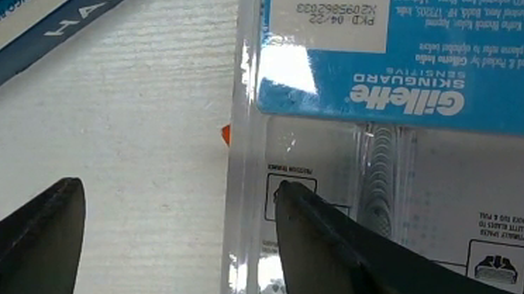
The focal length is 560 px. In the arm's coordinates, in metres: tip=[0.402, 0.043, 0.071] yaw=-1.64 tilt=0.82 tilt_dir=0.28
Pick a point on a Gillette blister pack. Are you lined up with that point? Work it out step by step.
Gillette blister pack: at (428, 3)
Where the gripper would land if lowered straight down: (219, 153)
Offset right in the image ≈ 0.064 m
Offset up in the image ≈ 0.048 m
Image right, in the arm's axes = (cos(yaw), sin(yaw)) = (cos(-1.64), sin(-1.64)) = (-0.069, -0.998)
Image up, in the arm's axes = (-sin(yaw), cos(yaw)) = (0.998, -0.069)
Move = offset right · image right + offset up · image up = 0.064 · (-0.069, -0.998) + 0.048 · (0.998, -0.069) = (0.043, -0.067) m
Goal = tip + move = (0.402, 0.043) + (0.043, -0.067) = (0.445, -0.024) m
Distance to move = √(0.043² + (-0.067)²) = 0.080 m
Lined up (within 0.02 m)? 0.080 ≥ 0.02, so no
